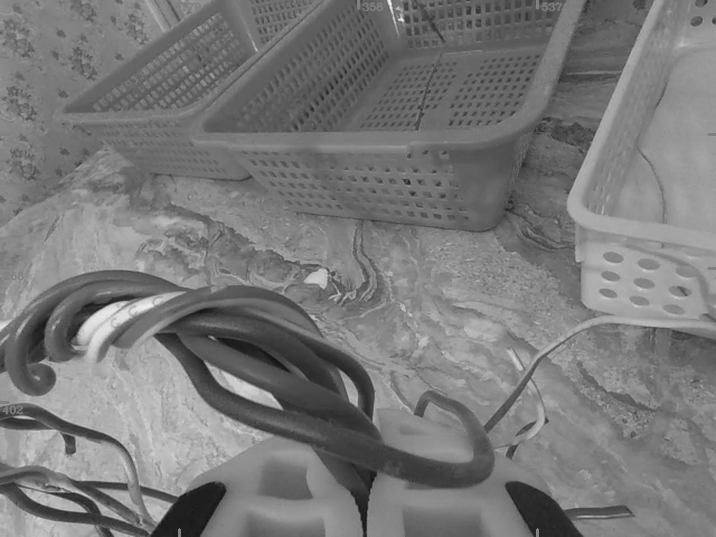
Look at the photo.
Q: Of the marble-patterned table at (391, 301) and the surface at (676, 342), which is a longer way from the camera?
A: marble-patterned table at (391, 301)
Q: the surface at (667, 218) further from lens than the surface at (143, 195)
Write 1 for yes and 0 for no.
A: 0
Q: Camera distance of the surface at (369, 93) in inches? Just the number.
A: 19.6
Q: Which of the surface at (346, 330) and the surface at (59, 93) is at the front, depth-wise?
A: surface at (346, 330)
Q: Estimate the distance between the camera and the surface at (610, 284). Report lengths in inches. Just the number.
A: 8.8
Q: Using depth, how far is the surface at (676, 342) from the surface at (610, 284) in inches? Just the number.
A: 1.9
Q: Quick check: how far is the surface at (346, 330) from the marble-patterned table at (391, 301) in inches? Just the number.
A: 1.4
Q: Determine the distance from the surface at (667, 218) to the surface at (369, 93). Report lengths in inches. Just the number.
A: 13.2
